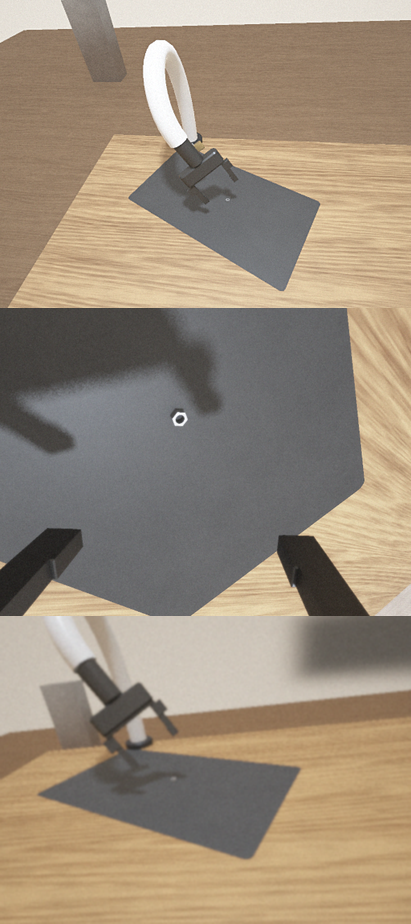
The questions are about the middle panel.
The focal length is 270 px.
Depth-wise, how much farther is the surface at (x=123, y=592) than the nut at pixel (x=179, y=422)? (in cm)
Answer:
approximately 8.1 cm
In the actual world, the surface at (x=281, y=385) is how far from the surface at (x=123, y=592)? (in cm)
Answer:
approximately 24.5 cm
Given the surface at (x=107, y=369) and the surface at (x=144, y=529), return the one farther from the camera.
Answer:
the surface at (x=144, y=529)
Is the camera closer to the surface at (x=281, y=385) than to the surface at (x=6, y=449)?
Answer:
no
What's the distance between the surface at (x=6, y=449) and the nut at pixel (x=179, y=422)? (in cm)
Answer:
approximately 10.4 cm
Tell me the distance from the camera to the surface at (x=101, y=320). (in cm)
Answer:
approximately 14.1 cm
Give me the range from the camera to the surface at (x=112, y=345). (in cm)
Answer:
approximately 14.9 cm
